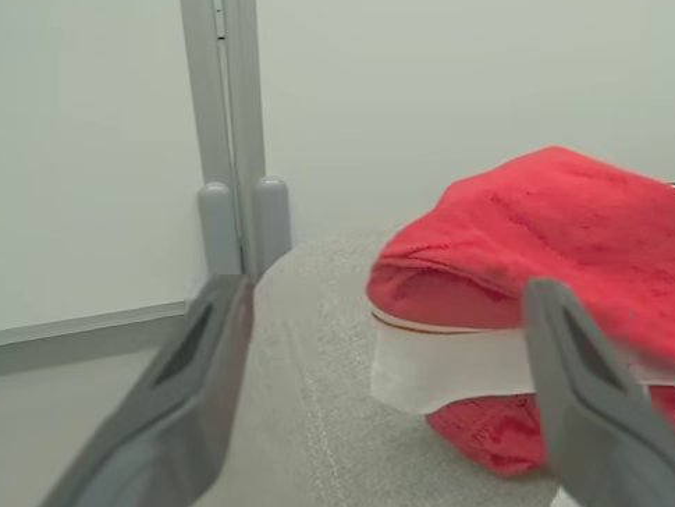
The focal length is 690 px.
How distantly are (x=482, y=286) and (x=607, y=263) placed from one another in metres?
0.04

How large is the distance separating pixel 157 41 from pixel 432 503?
60.0 centimetres

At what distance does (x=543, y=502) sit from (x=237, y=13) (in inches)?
24.26

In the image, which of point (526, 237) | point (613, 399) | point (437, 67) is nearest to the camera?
point (613, 399)

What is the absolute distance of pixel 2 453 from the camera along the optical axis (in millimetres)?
769

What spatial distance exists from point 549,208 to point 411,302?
0.06 m

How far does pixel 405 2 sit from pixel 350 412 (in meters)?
0.57

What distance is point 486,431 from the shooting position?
10.58 inches

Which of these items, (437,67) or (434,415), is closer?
(434,415)

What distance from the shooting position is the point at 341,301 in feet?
1.36

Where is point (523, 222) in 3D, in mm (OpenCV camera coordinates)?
(62, -10, 223)

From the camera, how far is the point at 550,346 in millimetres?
98

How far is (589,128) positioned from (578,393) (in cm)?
90.6

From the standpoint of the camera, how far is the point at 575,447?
8.6 centimetres

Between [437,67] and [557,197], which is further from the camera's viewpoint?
[437,67]

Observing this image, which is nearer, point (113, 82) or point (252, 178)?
point (113, 82)

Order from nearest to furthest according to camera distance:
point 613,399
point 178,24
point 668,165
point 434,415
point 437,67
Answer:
point 613,399 → point 434,415 → point 178,24 → point 437,67 → point 668,165

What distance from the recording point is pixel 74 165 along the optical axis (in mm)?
767

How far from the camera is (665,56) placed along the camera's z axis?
2.923ft

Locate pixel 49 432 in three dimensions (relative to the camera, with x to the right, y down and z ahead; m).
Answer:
(-0.330, 0.206, 0.797)

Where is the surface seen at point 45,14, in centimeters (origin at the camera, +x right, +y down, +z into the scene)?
(-29.3, -24.0, 68.5)

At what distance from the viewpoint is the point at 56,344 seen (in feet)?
2.95

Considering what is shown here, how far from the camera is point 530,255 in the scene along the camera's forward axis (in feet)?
0.73
